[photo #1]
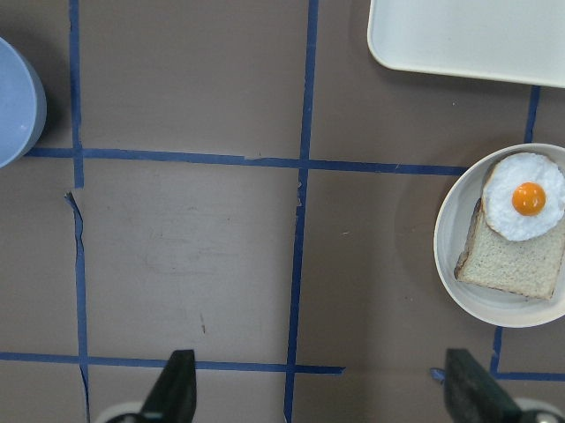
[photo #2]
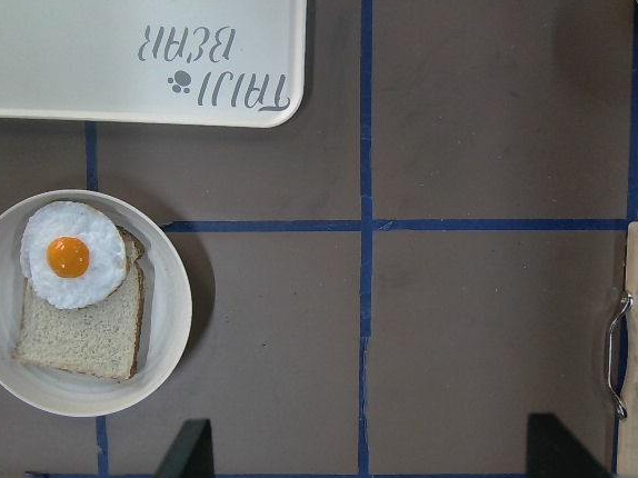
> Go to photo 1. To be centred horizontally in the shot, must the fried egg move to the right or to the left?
Left
